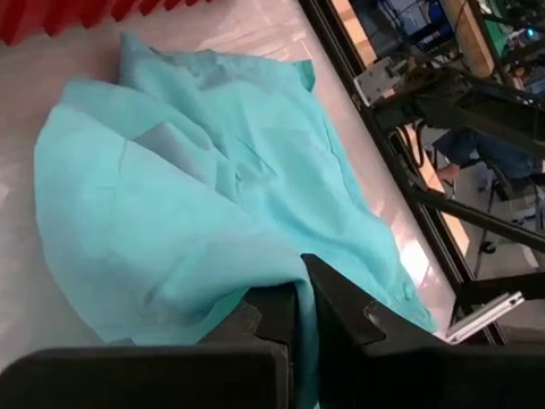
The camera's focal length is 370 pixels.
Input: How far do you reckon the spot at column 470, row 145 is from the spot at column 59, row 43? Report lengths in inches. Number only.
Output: 89.9
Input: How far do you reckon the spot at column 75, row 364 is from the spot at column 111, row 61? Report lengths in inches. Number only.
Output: 13.5
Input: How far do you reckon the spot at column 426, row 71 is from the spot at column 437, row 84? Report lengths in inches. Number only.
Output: 1.6
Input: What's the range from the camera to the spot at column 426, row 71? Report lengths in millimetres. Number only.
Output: 557
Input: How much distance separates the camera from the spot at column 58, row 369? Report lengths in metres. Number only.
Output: 0.035
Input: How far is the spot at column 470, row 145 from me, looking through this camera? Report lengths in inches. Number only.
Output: 84.5
